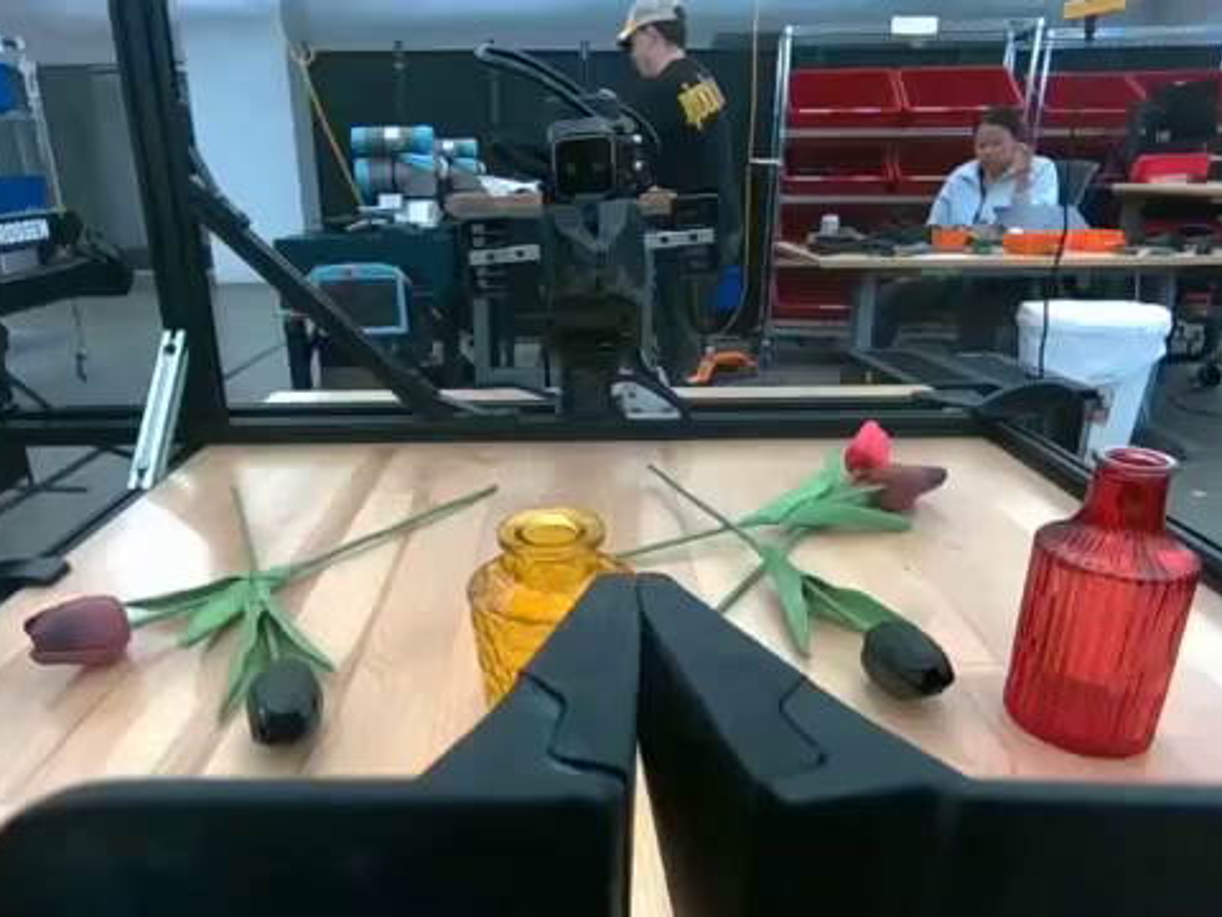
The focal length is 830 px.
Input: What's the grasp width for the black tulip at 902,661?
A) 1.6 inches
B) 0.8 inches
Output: A
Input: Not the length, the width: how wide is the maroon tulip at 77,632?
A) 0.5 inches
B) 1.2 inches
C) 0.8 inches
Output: B
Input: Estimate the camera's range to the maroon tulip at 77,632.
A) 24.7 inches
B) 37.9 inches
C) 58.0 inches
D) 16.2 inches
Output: D
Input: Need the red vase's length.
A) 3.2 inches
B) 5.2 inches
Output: B
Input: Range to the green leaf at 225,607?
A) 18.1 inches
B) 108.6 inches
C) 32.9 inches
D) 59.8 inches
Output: A
